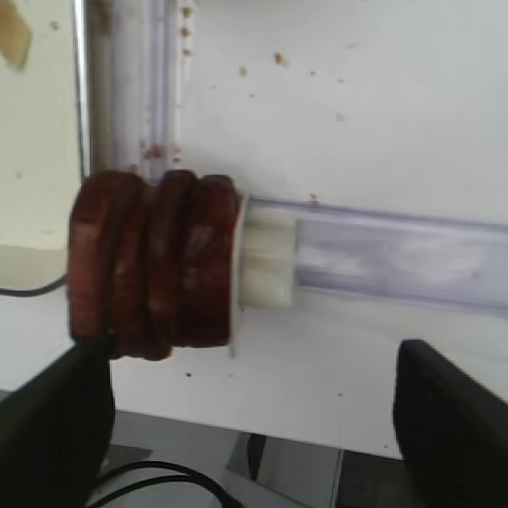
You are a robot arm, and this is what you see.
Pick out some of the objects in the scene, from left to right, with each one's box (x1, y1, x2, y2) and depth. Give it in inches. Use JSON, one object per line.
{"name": "brown sausage slice", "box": [67, 171, 145, 339], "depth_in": 5.8}
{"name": "brown sausage slice", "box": [110, 187, 172, 361], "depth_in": 5.9}
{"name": "brown crumb", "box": [143, 144, 164, 159], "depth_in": 7.7}
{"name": "brown sausage slice", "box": [146, 170, 197, 344], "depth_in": 5.6}
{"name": "brown sausage slice", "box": [175, 175, 238, 347], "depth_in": 5.9}

